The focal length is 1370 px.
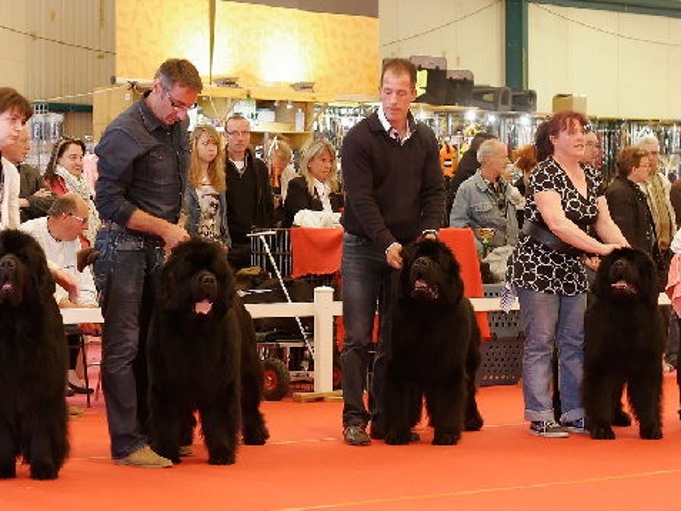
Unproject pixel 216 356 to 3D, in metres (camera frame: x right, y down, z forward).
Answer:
(-0.51, 0.41, 5.63)

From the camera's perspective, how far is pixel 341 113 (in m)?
16.3

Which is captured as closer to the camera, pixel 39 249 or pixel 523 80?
pixel 39 249

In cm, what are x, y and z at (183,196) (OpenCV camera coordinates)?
(-67, -25, 587)

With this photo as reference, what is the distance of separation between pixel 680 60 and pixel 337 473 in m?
20.8

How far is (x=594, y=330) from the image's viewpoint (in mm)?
6621

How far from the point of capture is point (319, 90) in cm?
1738

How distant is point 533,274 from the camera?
670cm

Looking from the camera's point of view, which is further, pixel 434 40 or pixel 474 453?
pixel 434 40

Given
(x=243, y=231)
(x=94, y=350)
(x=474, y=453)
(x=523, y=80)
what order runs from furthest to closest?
1. (x=523, y=80)
2. (x=94, y=350)
3. (x=243, y=231)
4. (x=474, y=453)

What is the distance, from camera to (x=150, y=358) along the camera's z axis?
568 centimetres

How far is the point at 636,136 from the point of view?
18543 millimetres

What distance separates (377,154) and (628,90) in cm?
1868

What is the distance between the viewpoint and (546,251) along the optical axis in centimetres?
669

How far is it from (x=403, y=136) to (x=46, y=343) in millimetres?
2122

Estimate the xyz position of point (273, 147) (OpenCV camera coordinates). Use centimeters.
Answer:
(-58, -93, 1189)

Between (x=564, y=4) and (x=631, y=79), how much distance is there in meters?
2.17

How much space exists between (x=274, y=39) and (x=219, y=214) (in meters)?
9.39

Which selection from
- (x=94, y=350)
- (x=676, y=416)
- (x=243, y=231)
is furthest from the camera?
(x=94, y=350)

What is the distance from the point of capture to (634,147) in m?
9.51

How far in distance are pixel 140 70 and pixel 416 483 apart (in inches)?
446

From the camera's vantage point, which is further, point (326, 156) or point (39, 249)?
point (326, 156)

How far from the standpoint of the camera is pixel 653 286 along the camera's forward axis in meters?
6.55
